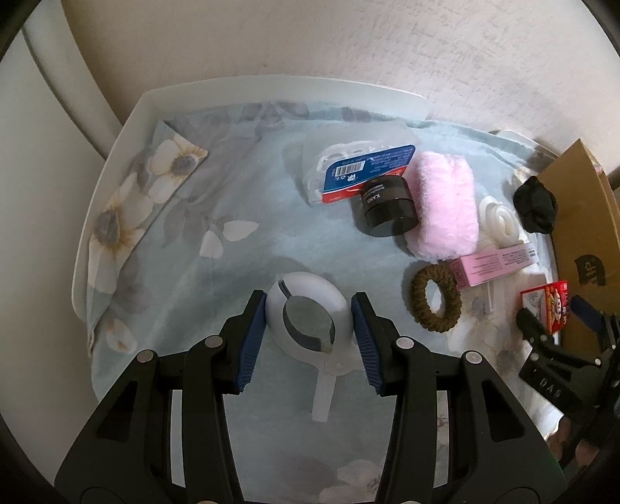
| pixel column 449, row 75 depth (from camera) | 0.16 m |
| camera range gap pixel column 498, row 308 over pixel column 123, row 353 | 0.03 m |
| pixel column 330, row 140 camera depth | 0.21 m |
